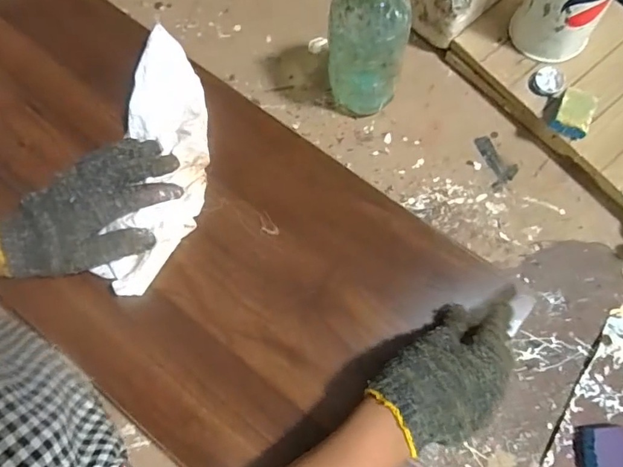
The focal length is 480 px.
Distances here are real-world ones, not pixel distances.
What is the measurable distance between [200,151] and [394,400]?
310 mm

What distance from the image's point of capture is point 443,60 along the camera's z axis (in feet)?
1.93

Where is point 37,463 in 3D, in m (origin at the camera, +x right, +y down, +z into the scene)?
(-0.138, 0.116, 0.241)

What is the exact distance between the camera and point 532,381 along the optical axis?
490mm

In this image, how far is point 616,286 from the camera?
20.22 inches

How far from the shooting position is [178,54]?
0.51 metres

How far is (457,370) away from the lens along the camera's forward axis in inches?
14.47

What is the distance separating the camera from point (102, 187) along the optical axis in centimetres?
45.6

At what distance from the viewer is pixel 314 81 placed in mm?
589

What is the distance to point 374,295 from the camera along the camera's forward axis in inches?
18.36

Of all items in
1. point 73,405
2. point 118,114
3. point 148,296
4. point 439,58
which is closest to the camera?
point 73,405

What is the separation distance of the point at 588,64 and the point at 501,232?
21.7 cm

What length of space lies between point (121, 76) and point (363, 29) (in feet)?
0.94

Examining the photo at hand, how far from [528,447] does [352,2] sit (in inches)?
17.98

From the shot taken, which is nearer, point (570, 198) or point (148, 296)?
point (148, 296)

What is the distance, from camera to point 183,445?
1.412 feet

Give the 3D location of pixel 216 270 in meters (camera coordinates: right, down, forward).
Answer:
(-0.095, 0.036, 0.476)

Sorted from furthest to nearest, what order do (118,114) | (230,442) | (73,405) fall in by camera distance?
(118,114), (230,442), (73,405)

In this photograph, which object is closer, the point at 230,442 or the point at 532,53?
the point at 230,442

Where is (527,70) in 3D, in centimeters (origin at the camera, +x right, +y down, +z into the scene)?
(24.5, -18.5, 54.2)

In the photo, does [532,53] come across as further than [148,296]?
Yes

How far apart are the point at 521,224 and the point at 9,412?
0.49 meters

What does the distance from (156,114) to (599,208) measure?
1.627 feet
